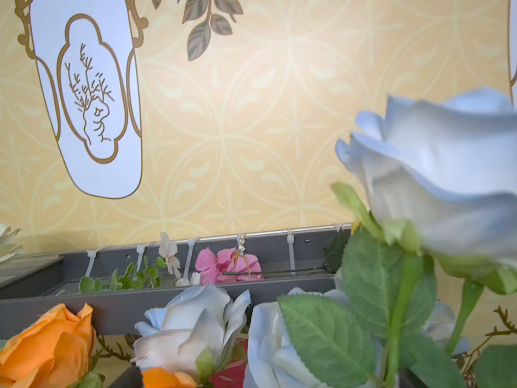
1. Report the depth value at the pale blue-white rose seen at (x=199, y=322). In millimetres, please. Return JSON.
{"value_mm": 176}
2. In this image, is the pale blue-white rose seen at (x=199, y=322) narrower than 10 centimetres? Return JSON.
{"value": true}
